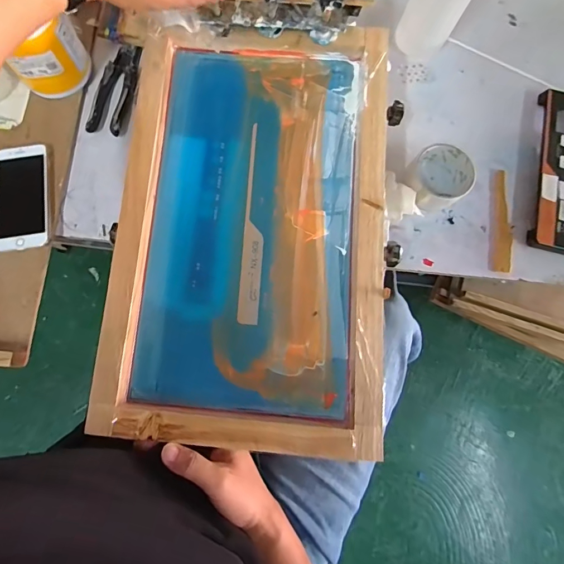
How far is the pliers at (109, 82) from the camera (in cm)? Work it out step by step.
Edge pixels: (125, 44), (97, 131)
Actual span parallel to the image plane ≈ 14.3 cm
Apparent span = √((125 - 97)² + (131 - 44)²) = 91 px
Focal length ≈ 380 px
Depth = focal length × actual span / apparent span = 380 × 14.3 / 91 = 59.7 cm
